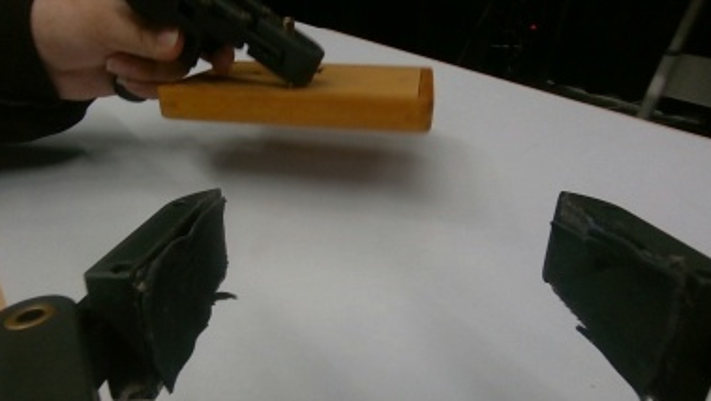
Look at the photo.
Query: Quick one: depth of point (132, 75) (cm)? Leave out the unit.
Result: 25.6
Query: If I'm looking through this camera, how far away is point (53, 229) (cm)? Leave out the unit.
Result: 26.1
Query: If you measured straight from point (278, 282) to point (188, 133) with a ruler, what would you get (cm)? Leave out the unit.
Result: 21.0
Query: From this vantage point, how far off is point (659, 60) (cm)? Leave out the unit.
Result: 164.9
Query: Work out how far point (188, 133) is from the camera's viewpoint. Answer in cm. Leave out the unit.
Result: 37.2
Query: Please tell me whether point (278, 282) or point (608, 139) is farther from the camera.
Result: point (608, 139)
